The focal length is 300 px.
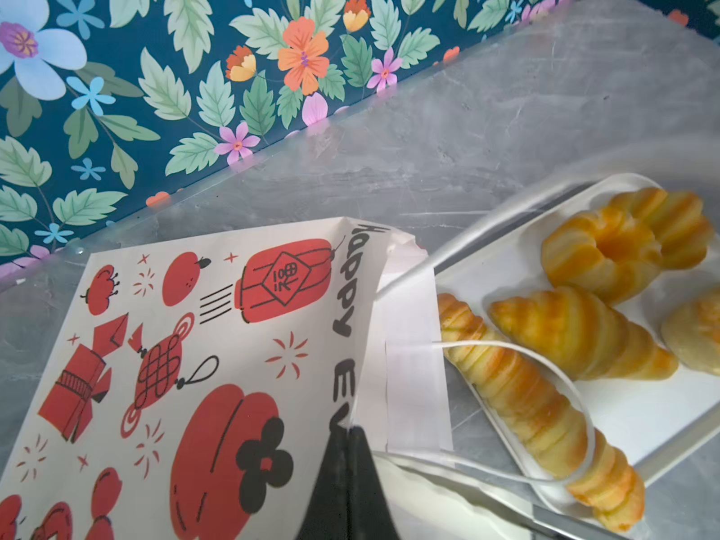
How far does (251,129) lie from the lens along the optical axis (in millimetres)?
415

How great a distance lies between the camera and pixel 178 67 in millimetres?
322

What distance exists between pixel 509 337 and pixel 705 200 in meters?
0.295

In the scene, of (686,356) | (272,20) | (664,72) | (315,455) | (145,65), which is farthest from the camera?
(664,72)

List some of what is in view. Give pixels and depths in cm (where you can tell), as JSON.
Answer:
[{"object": "ring doughnut", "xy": [604, 252]}, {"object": "long plaited loaf", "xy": [529, 402], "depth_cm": 24.5}, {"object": "paper bag", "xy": [196, 356], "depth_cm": 15.4}, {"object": "croissant", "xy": [584, 336], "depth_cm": 25.0}, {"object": "white cord handle", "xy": [560, 375]}, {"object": "white tray", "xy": [664, 416], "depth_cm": 26.8}]

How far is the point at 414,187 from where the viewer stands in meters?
0.385

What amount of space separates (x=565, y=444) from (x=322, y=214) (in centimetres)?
31.2

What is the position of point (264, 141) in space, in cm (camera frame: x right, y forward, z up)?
(-14.0, 43.8, 17.5)

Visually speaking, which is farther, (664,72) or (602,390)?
(664,72)

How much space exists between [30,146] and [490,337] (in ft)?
1.599

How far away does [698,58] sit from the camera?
1.487ft

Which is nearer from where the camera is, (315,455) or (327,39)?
(315,455)

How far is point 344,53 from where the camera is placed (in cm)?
41.0

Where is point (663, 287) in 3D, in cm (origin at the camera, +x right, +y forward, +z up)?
(30.7, 31.5, -1.7)

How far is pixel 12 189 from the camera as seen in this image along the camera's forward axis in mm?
317

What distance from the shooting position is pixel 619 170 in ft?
1.248

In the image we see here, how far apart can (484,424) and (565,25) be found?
1.935 ft

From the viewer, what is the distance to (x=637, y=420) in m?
0.268
